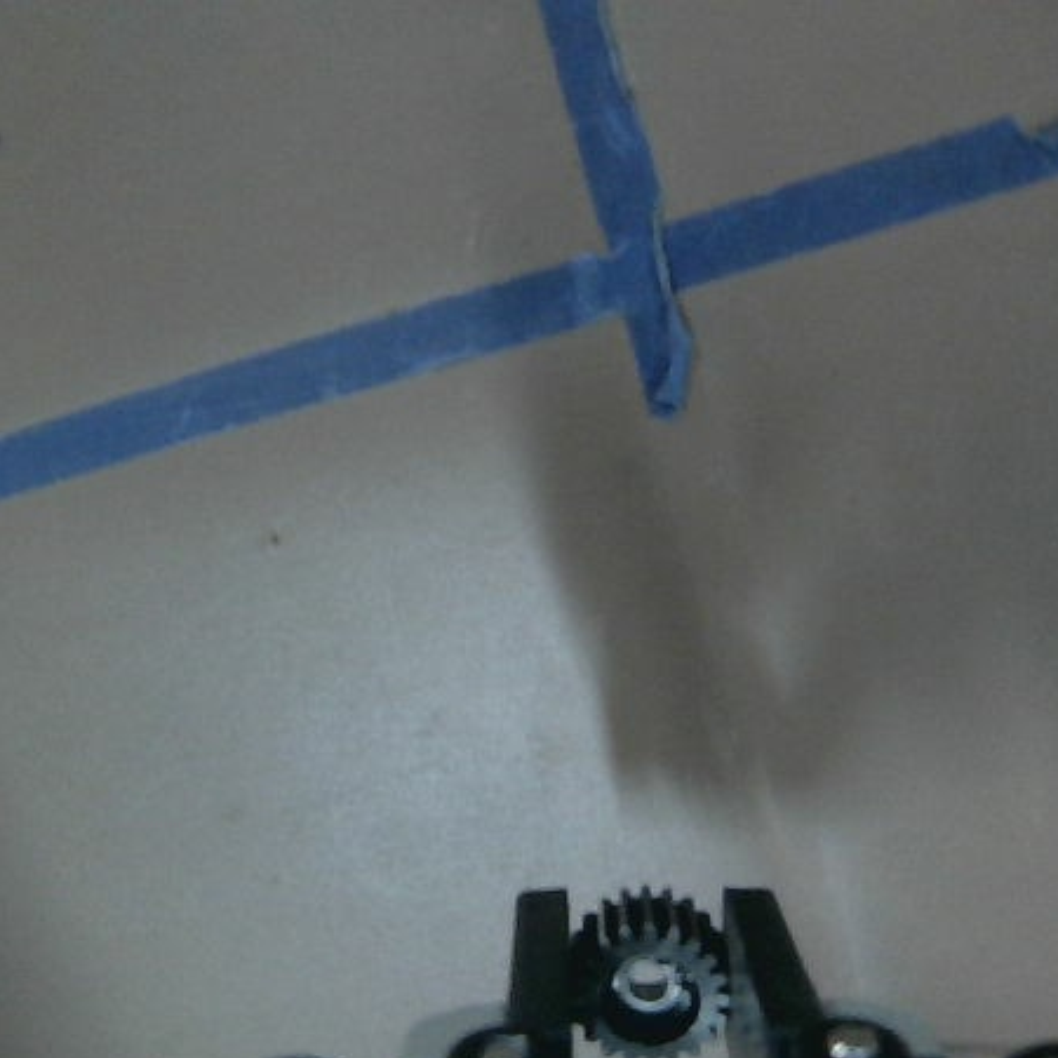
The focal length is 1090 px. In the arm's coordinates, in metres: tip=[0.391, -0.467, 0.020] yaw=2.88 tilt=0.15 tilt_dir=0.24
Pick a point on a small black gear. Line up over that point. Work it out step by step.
Small black gear: pixel (650, 953)
Spot straight below the gripper: (644, 957)
Gap right in the picture ~ 0.001 m
Gap up in the picture ~ 0.004 m
Picture right, in the arm's axes = (cos(yaw), sin(yaw)) = (cos(2.88), sin(2.88)) = (-0.966, 0.259)
Picture up, in the arm's axes = (-sin(yaw), cos(yaw)) = (-0.259, -0.966)
Move = gap right * picture right + gap up * picture up = 0.001 * (-0.966, 0.259) + 0.004 * (-0.259, -0.966) = (-0.002, -0.004) m
Goal = tip + move = (0.391, -0.467) + (-0.002, -0.004) = (0.389, -0.471) m
Length of the move = sqrt((-0.002)**2 + (-0.004)**2) = 0.004 m
Lined up already (within 0.02 m)? 0.004 < 0.02, so yes
